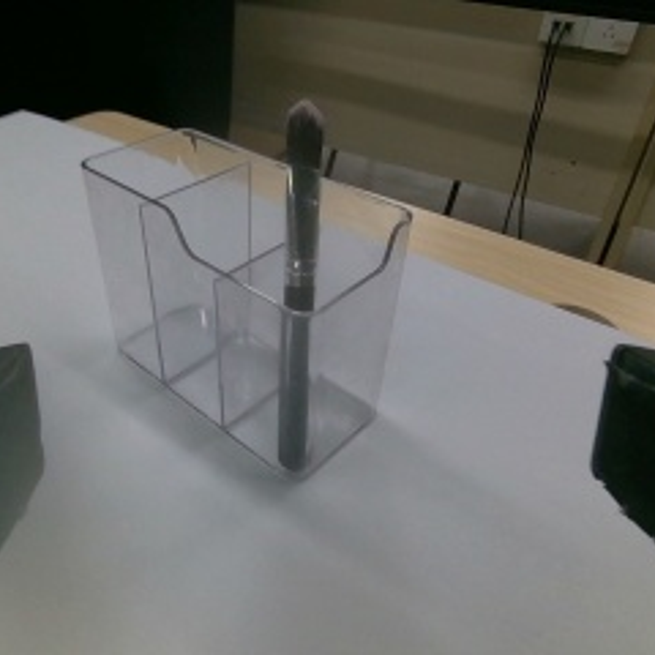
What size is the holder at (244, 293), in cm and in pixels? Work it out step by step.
Actual size: about 14.4 cm
Edges: (234, 145), (306, 476)
Size in the image = sqrt((306 - 234)^2 + (476 - 145)^2) = 339 px
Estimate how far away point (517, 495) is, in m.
0.234
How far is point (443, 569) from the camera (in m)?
0.210
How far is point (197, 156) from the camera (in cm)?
27.7
